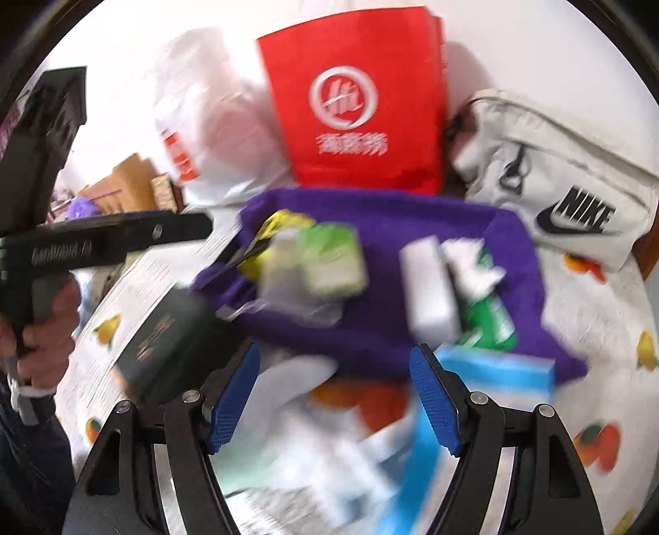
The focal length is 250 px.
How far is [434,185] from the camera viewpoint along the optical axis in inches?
11.75

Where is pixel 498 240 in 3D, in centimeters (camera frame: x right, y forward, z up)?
(17.5, 23.0, 4.2)

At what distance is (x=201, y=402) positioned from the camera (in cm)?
6.7

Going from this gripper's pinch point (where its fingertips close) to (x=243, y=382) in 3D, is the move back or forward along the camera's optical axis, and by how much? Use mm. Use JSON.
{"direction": "back", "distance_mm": 39}

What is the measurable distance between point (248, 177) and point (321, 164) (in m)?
0.120

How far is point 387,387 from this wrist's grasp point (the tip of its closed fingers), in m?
0.087

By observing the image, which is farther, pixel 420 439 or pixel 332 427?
pixel 332 427

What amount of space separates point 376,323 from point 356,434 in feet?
0.326

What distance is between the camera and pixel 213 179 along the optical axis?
0.355 m

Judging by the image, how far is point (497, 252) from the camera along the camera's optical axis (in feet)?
0.745

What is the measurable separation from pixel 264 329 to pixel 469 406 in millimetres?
175

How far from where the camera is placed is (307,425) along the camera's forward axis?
0.582 feet

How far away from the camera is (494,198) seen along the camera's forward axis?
0.253 metres

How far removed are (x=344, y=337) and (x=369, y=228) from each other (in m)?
0.169

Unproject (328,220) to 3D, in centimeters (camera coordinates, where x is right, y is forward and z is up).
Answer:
(-0.9, 32.8, 7.9)

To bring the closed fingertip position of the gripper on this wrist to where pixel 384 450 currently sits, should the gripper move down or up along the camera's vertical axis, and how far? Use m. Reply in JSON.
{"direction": "down", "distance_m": 0.082}

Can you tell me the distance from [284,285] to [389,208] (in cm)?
16.7

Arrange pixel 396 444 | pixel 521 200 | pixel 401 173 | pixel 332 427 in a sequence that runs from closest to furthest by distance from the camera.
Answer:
pixel 396 444 → pixel 332 427 → pixel 521 200 → pixel 401 173

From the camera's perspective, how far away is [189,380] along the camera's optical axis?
0.179 metres

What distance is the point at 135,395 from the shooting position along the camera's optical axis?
143 millimetres

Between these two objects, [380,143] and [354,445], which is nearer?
[354,445]

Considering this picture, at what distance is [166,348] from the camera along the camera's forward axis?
6.69 inches

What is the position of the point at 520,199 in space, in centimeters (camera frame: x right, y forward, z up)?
(21.9, 23.0, 9.5)

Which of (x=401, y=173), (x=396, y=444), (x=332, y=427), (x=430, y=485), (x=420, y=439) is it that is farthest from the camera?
(x=401, y=173)

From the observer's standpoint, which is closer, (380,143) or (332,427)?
(332,427)

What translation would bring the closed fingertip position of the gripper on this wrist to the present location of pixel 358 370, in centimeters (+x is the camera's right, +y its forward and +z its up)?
(1.7, 6.1, -3.4)

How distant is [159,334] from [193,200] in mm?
361
